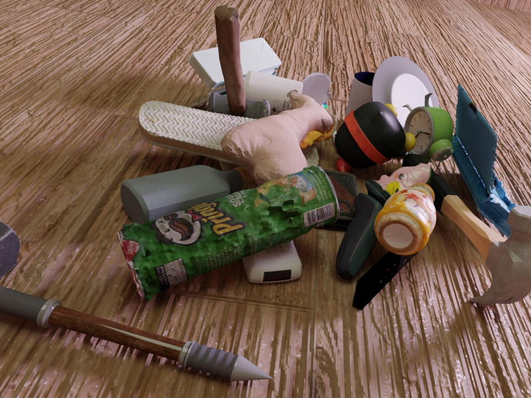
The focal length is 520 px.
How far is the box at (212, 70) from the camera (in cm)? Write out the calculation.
Edge pixels: (197, 75), (277, 55)
Actual size across the line of sight ~ 14.8 cm
Size in the image = sqrt((277 - 197)**2 + (75 - 55)**2) = 82 px
Depth = focal length * actual size / size in the image = 520 * 14.8 / 82 = 93.9 cm
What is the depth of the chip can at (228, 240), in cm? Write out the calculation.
Edge pixels: (127, 264), (337, 180)
Actual size across the line of sight ~ 23.6 cm
Size in the image = sqrt((337 - 127)**2 + (264 - 180)**2) = 226 px
Depth = focal length * actual size / size in the image = 520 * 23.6 / 226 = 54.3 cm
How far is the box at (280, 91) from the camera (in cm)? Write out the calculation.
Edge pixels: (244, 92), (329, 93)
Actual size across the line of sight ~ 15.0 cm
Size in the image = sqrt((329 - 244)**2 + (93 - 92)**2) = 85 px
Depth = focal length * actual size / size in the image = 520 * 15.0 / 85 = 91.8 cm
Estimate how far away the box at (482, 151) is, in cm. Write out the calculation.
Edge pixels: (459, 84), (496, 228)
Actual size across the line of sight ~ 21.7 cm
Size in the image = sqrt((496 - 459)**2 + (228 - 84)**2) = 149 px
Depth = focal length * actual size / size in the image = 520 * 21.7 / 149 = 75.7 cm
